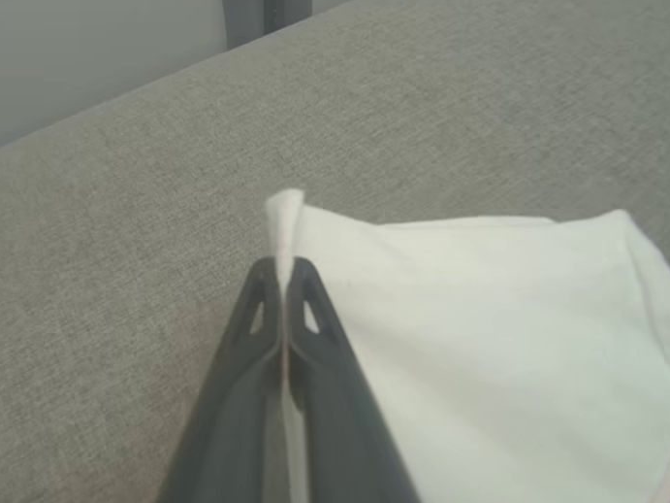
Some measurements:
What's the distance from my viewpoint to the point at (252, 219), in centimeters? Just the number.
16.0
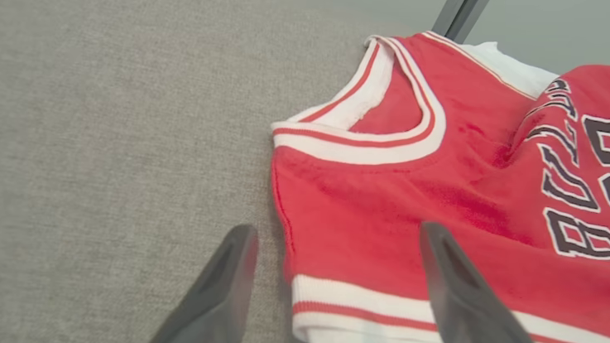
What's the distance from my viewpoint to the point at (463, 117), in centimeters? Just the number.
24.4
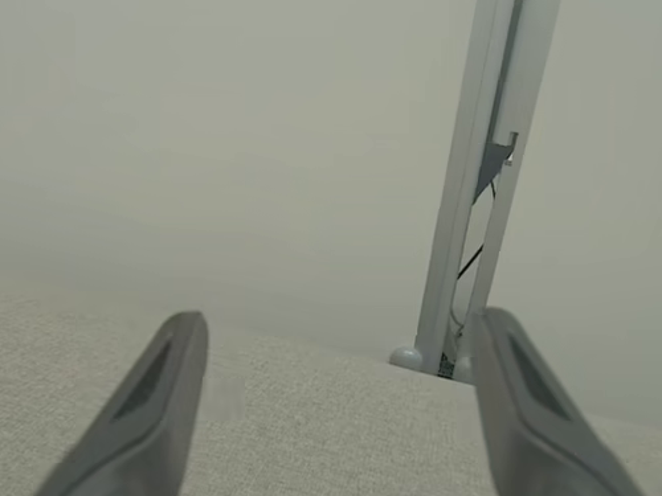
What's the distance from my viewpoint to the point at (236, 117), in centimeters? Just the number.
71.3
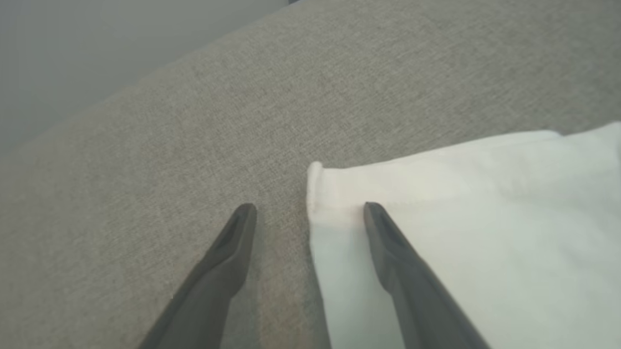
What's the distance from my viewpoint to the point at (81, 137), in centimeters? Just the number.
13.7
